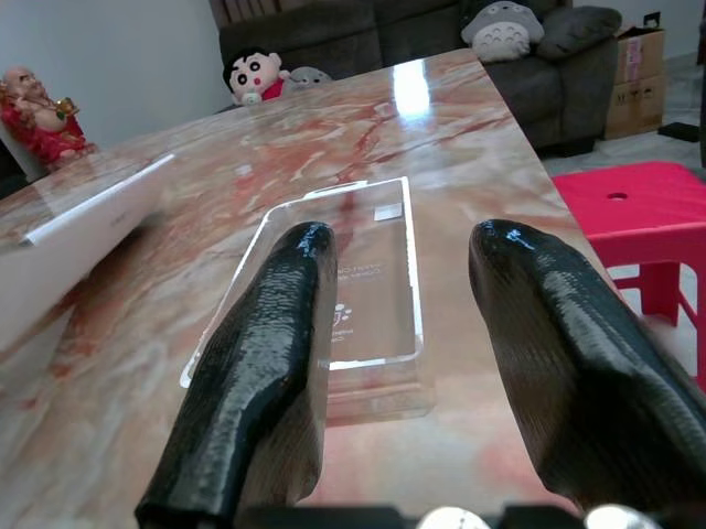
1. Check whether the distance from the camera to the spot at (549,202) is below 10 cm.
No
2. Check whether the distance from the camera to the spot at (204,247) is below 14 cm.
No
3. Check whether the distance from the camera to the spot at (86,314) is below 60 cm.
Yes
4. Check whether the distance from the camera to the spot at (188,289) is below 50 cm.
Yes
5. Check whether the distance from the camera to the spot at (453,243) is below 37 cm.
Yes
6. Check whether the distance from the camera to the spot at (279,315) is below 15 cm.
Yes
